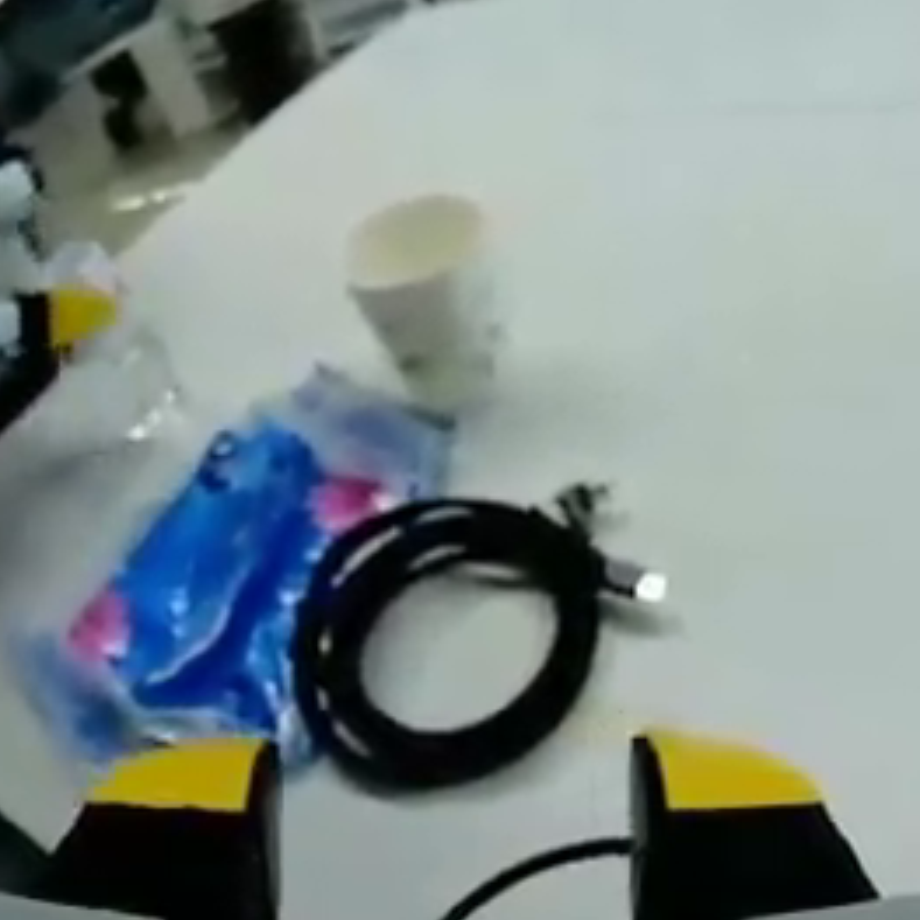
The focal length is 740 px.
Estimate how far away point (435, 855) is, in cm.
19.4
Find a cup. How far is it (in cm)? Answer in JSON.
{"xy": [421, 292], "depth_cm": 28.2}
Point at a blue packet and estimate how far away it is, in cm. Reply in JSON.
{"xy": [173, 655], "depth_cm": 23.8}
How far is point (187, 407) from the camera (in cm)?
42.6
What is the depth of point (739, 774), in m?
0.09
